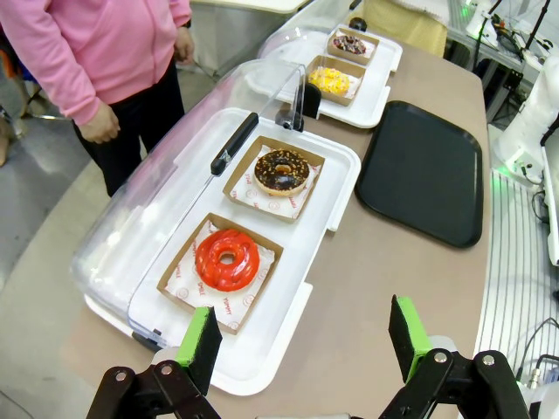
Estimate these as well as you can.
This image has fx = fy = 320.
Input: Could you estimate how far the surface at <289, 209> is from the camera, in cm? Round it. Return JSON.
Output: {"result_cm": 52}
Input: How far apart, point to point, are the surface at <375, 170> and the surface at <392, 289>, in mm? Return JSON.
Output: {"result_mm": 235}
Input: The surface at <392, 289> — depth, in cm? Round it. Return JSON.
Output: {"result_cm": 47}
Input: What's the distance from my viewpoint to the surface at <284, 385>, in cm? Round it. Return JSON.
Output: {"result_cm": 38}
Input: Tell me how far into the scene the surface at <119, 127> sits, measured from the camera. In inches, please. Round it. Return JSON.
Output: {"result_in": 29}
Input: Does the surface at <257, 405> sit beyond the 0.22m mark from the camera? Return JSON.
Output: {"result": true}
